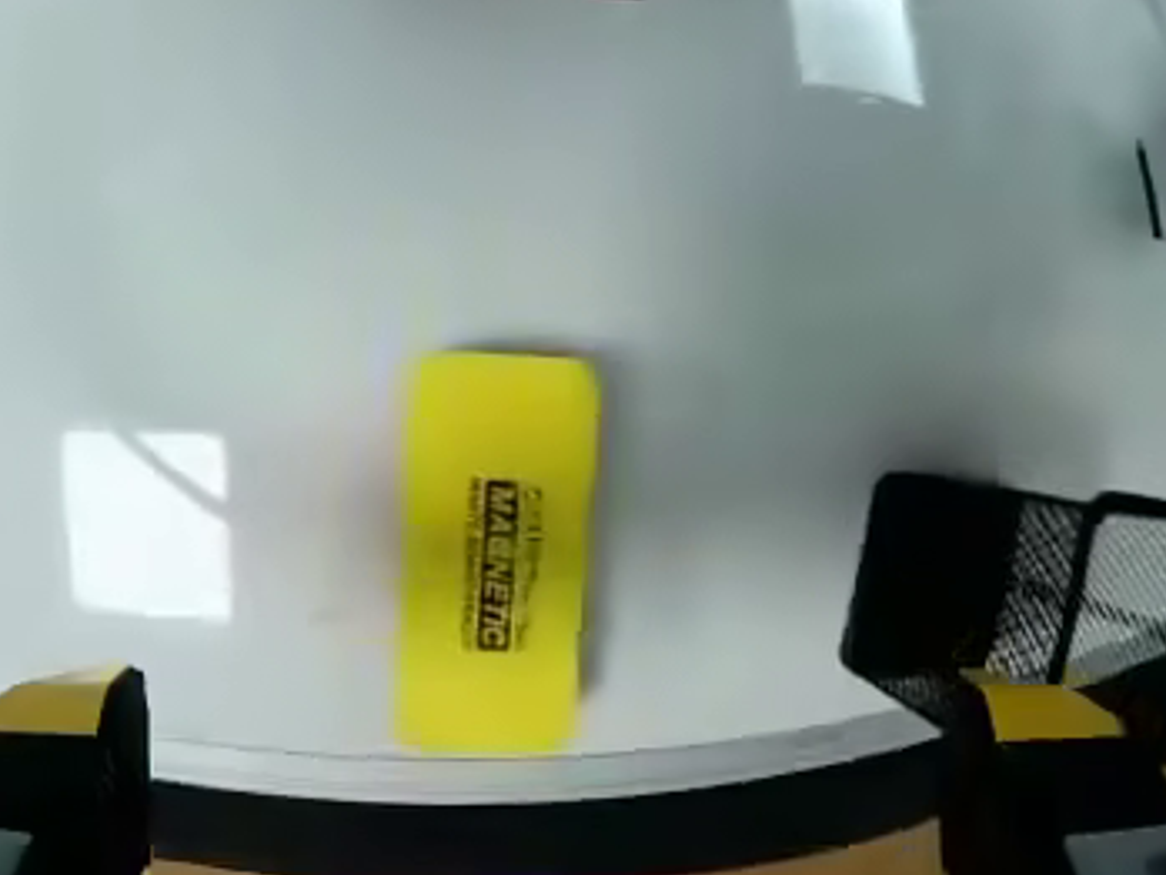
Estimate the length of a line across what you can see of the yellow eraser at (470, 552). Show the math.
Real size ≈ 4.6 cm
Edge pixels: (404, 549), (584, 558)
Size in the image = √((584 − 404)² + (558 − 549)²) = 180 px
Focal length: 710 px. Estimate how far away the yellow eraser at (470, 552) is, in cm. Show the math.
Distance = focal length × real size / size in the image = 710 × 4.6 / 180 = 18.1 cm
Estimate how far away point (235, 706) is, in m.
0.189
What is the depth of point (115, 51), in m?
0.186
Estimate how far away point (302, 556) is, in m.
0.193
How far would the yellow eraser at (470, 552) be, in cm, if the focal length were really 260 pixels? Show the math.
Distance = focal length × real size / size in the image = 260 × 4.6 / 180 = 6.6 cm
